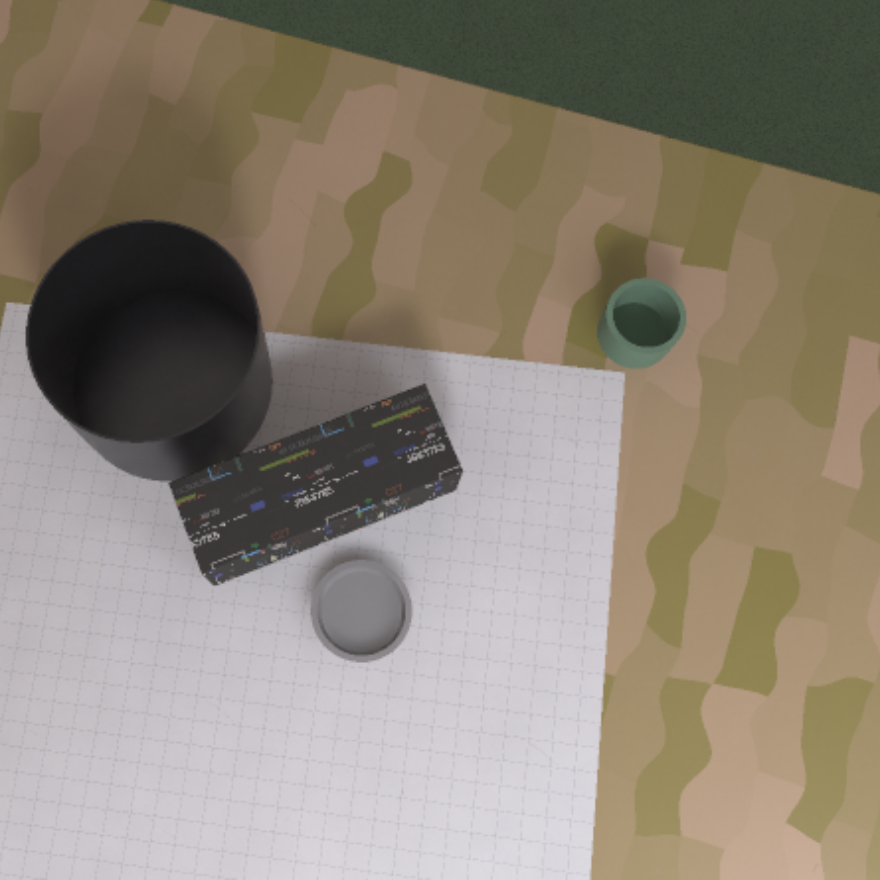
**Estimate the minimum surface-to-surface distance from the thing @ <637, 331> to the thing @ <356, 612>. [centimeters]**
21.2 cm

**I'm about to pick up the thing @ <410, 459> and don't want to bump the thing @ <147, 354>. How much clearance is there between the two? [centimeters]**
1.1 cm

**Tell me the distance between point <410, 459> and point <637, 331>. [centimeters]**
20.3 cm

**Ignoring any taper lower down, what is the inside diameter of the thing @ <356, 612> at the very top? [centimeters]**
5.8 cm

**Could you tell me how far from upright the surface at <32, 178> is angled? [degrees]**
90°

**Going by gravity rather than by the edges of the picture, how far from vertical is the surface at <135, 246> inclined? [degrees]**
0°

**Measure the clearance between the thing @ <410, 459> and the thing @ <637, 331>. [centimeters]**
13.2 cm

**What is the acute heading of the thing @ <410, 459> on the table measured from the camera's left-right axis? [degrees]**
23°

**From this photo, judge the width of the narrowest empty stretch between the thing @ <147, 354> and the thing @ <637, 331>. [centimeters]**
22.6 cm

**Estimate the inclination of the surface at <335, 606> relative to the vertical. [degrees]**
89°

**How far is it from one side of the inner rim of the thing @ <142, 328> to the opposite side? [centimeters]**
13.8 cm

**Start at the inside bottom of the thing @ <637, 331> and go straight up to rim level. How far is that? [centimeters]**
3.5 cm

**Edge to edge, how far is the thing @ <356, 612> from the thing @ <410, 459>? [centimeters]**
1.9 cm

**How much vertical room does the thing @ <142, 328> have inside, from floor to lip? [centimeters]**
11.4 cm

